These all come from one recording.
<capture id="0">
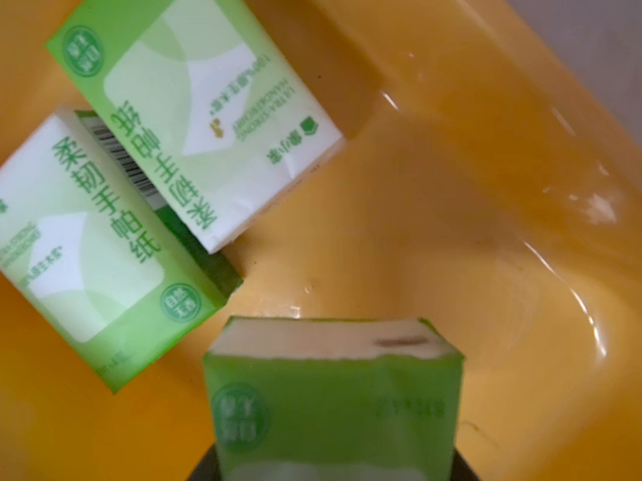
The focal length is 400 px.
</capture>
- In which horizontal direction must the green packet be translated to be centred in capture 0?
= right
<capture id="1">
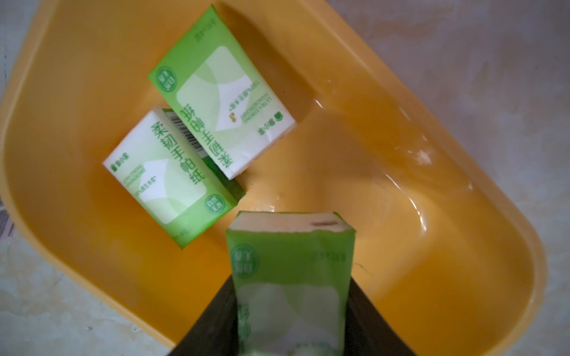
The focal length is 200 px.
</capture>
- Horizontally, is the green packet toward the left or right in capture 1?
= left
